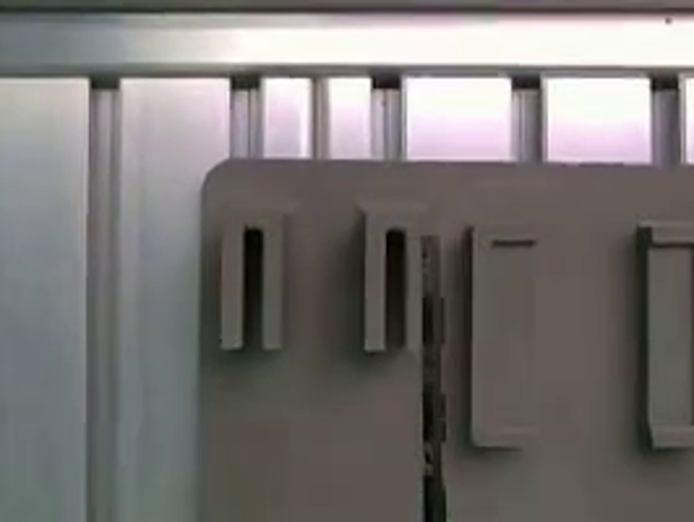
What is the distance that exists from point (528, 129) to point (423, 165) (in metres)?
0.034

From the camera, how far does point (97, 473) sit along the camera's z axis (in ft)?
0.955

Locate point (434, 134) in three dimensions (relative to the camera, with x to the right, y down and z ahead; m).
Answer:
(0.025, -0.036, 0.289)

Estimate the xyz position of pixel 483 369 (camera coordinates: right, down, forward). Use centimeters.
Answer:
(3.6, 2.8, 27.4)

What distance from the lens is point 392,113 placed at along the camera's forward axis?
11.50 inches

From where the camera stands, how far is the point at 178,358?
290 mm

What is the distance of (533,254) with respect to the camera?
276 mm

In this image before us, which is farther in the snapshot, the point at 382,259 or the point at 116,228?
the point at 116,228

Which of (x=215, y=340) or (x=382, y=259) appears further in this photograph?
(x=215, y=340)

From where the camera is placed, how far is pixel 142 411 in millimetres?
290

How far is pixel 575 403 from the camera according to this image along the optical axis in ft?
0.934

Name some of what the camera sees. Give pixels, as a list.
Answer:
- ram [431,379]

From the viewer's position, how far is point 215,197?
0.284 m

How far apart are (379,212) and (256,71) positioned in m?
0.058

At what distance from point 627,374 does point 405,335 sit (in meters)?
0.063

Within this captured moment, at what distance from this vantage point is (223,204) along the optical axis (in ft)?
0.932

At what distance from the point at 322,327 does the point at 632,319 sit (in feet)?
0.279
